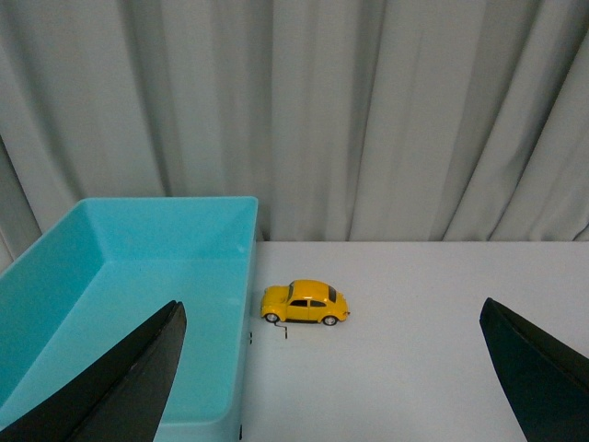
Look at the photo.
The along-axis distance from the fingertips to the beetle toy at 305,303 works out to 25.1 cm.
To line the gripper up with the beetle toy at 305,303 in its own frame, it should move 0.4 cm right and 22.4 cm down.
